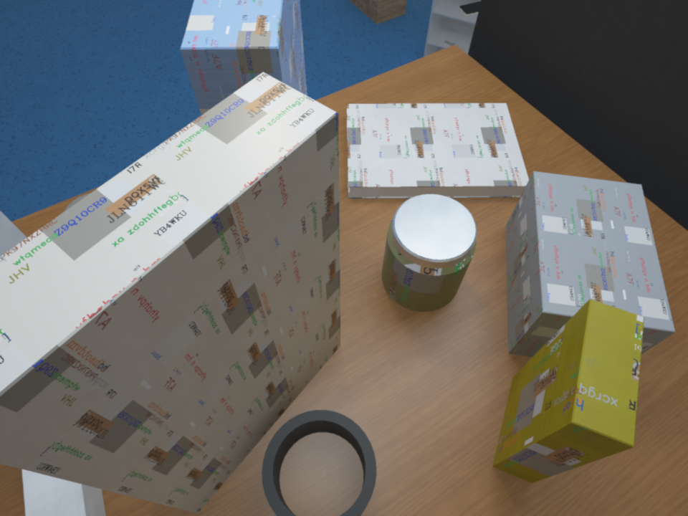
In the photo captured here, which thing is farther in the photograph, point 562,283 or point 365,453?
point 562,283

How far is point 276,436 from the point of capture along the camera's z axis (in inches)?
15.41

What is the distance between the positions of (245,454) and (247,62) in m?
0.330

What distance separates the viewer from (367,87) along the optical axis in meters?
0.709

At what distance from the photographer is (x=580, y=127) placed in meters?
0.690

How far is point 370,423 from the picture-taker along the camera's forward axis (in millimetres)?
444

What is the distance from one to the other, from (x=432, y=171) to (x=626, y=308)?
10.87 inches

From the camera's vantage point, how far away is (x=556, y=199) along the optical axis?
1.522ft

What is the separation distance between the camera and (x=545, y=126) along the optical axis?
2.180ft

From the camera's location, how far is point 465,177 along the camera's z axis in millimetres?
582

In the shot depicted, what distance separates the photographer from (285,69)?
1.000ft

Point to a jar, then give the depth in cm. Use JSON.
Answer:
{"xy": [428, 251], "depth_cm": 42.4}

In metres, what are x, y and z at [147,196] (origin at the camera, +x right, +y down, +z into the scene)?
(-0.084, -0.026, 0.197)

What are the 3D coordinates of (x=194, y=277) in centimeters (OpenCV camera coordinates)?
(-6.6, 0.9, 20.4)

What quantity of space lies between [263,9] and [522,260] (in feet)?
1.121

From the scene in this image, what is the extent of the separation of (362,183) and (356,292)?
143 mm

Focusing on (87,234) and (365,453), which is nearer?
(87,234)

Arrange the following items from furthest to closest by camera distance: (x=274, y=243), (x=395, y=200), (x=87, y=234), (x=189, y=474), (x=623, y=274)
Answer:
(x=395, y=200), (x=623, y=274), (x=189, y=474), (x=274, y=243), (x=87, y=234)
